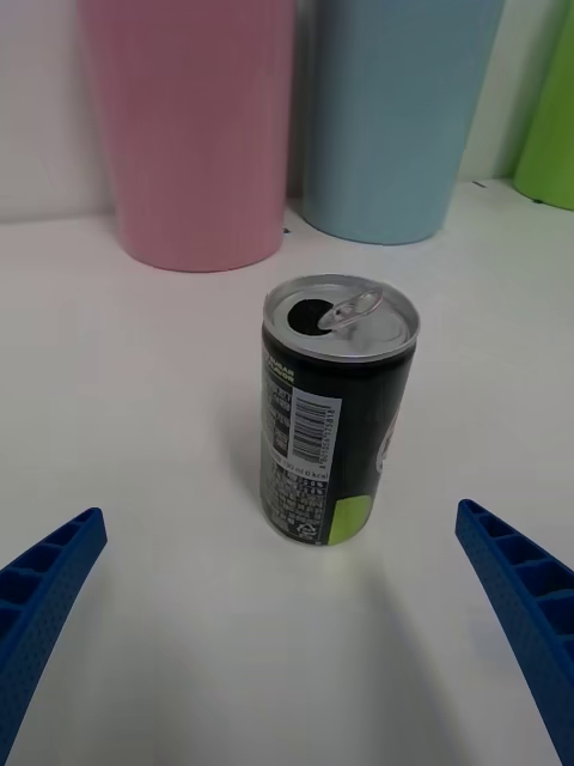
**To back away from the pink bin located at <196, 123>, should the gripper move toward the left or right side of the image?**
right

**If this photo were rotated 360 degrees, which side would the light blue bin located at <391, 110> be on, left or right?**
right

